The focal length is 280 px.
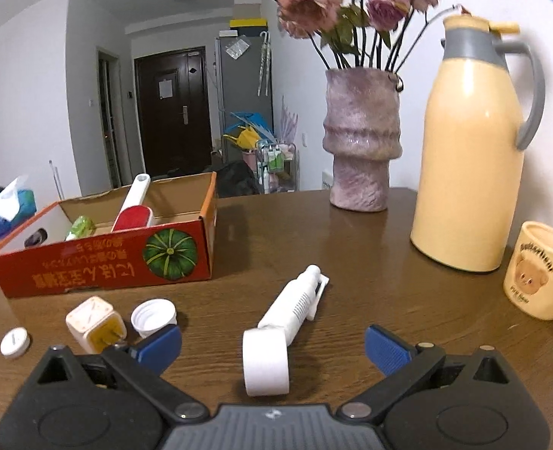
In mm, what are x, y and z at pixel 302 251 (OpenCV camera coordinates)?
(32, 32, 344)

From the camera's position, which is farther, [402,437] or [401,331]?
[401,331]

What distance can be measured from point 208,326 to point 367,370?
13.6cm

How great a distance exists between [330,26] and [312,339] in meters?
0.325

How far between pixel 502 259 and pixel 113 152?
12.983ft

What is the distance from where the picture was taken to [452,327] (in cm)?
20.6

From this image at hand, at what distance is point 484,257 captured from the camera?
27.1 cm

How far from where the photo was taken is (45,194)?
2132 mm

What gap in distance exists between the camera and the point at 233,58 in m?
2.519

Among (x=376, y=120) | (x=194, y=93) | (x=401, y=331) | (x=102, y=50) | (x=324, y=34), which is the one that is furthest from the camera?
(x=194, y=93)

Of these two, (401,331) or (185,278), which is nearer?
(401,331)

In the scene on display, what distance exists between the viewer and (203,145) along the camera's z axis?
4.440 meters

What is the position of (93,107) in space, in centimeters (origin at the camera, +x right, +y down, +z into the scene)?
(-204.3, -140.4, 254.2)

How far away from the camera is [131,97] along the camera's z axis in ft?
12.288

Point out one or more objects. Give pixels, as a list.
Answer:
- mug (539,276)

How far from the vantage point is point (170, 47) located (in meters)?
3.660

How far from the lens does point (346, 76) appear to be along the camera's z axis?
1.249 feet

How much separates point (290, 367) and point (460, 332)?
6.11 inches
